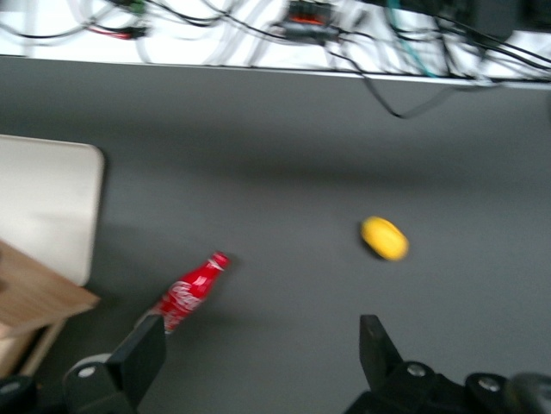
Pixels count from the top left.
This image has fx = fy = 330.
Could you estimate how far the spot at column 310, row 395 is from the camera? 59.0 centimeters
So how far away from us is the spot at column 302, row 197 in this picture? 60.5 centimeters
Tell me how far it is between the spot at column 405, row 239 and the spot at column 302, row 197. 20.3 centimeters
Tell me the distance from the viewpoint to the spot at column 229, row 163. 60.7 centimeters
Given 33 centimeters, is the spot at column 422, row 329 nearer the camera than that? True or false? False
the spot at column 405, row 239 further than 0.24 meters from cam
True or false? True
